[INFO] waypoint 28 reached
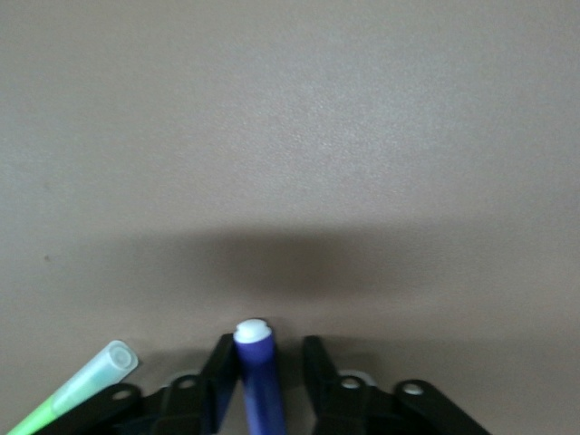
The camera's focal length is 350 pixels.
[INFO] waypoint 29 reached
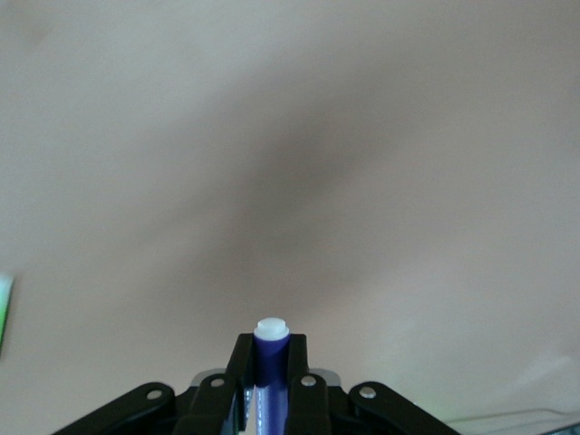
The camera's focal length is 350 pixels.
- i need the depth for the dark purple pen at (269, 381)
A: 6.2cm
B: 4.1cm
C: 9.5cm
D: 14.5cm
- D
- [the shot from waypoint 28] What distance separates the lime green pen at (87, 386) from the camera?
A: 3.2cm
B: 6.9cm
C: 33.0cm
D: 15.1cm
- D
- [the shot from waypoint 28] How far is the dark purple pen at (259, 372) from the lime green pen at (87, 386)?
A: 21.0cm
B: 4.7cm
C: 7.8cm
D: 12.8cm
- C
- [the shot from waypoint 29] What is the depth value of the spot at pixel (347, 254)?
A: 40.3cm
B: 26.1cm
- A
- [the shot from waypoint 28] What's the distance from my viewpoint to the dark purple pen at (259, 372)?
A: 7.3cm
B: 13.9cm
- B
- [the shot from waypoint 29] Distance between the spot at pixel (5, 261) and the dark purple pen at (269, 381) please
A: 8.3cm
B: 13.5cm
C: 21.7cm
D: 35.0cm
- D
